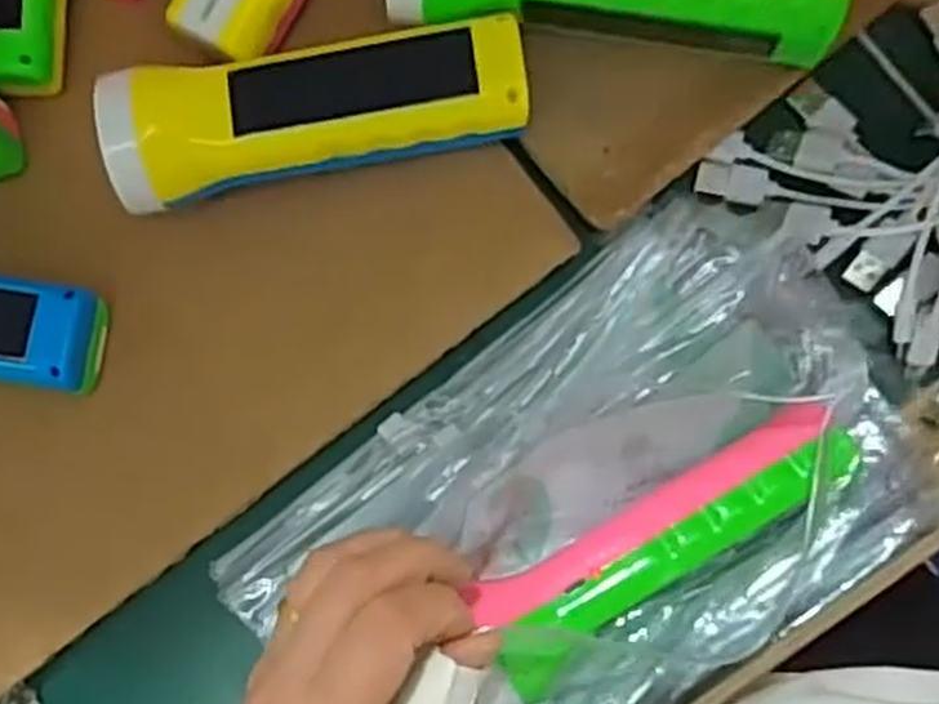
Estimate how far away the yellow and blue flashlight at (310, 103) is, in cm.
38.2
